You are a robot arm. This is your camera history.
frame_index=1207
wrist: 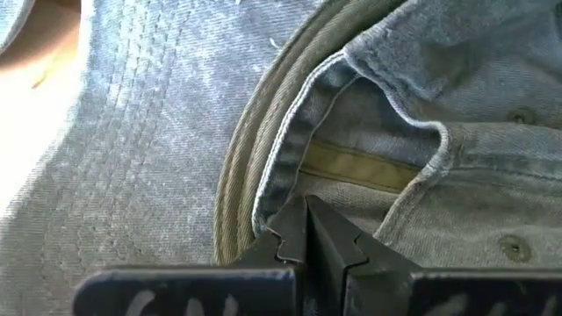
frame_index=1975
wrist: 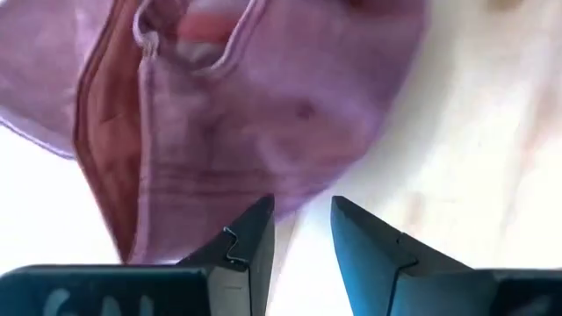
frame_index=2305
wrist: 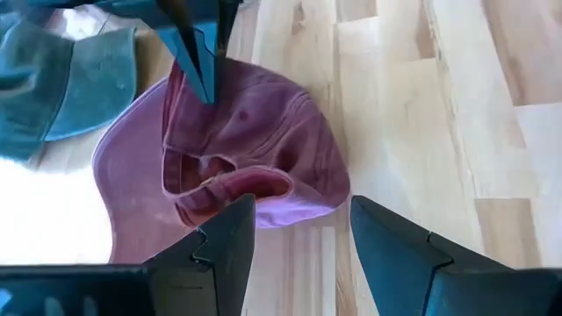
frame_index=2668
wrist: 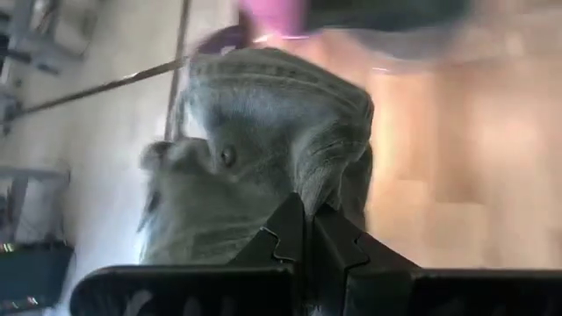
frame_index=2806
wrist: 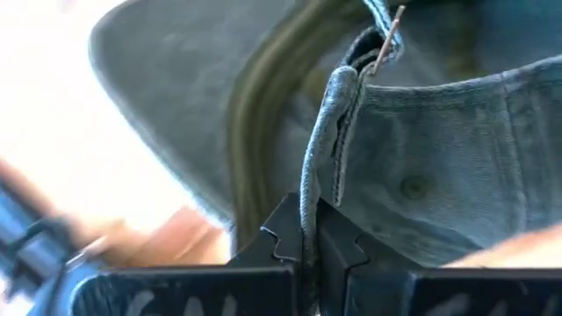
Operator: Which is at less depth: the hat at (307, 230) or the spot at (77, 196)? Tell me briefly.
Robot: Looks like the hat at (307, 230).
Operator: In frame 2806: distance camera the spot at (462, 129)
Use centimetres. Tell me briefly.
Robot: It's about 16.5 cm away.
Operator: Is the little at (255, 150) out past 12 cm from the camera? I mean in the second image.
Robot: yep
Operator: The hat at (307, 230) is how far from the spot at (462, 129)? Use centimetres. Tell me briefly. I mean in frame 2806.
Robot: Around 13.7 cm.
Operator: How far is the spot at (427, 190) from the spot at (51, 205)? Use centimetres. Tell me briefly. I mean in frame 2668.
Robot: Just about 291.9 cm.
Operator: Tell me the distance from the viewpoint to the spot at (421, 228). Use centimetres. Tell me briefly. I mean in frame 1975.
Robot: Depth: 15.8 cm.
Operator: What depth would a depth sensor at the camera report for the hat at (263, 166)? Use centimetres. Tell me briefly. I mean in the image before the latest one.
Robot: Maybe 13.6 cm.
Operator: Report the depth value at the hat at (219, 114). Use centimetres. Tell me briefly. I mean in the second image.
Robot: Somewhere near 15.9 cm.
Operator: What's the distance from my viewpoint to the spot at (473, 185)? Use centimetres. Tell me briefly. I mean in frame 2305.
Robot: It's roughly 21.6 cm from the lens.
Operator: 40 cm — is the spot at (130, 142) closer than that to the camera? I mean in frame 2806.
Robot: yep
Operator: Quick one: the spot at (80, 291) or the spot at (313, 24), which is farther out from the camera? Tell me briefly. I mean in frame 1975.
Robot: Looks like the spot at (313, 24).
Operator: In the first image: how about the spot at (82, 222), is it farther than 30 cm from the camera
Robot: nope
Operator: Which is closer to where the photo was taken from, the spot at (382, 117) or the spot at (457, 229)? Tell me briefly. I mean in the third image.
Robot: The spot at (457, 229) is closer.
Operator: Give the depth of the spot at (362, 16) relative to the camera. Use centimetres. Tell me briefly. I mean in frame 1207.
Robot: Estimated at 10.9 cm.
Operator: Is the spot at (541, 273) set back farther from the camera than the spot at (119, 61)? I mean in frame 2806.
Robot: nope
